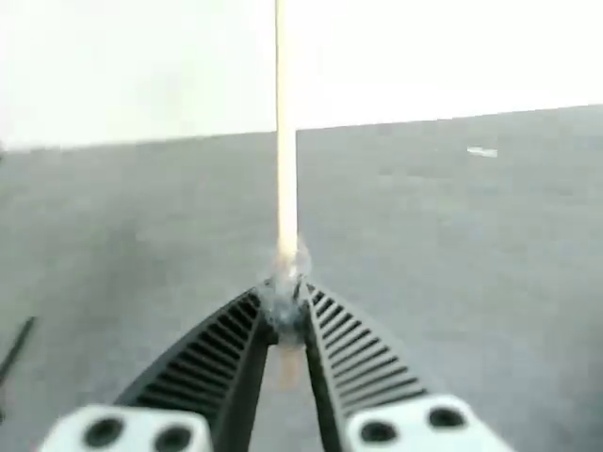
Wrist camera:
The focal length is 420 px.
1. Tell me the depth offset from the surface at (474, 179) to the surface at (242, 111). I need it in centimetres.
8.5 centimetres
2. Tell me the depth offset from the surface at (358, 265) to the surface at (26, 31). I need it in centimetres.
6.0 centimetres
3. Tell me the depth offset from the surface at (496, 303) to the surface at (127, 184). I need it in centimetres.
12.5 centimetres
